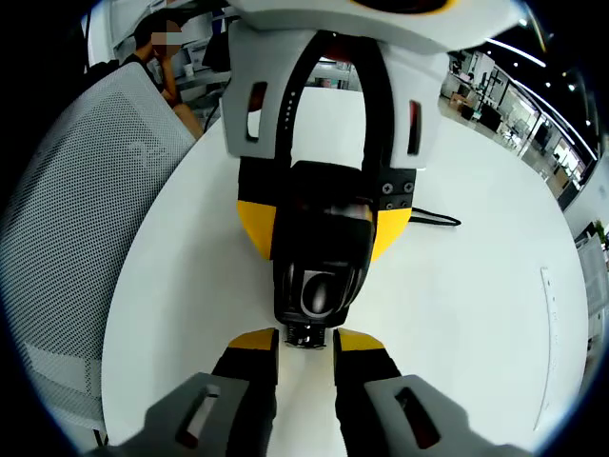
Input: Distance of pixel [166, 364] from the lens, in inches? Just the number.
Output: 4.1
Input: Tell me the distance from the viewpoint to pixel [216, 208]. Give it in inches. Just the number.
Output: 7.2
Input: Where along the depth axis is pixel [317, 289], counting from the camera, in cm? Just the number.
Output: 8.1
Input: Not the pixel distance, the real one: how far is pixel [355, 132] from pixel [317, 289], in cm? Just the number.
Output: 25.9
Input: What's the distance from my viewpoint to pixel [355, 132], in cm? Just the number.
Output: 26.2
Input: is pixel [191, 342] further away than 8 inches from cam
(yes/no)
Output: No.
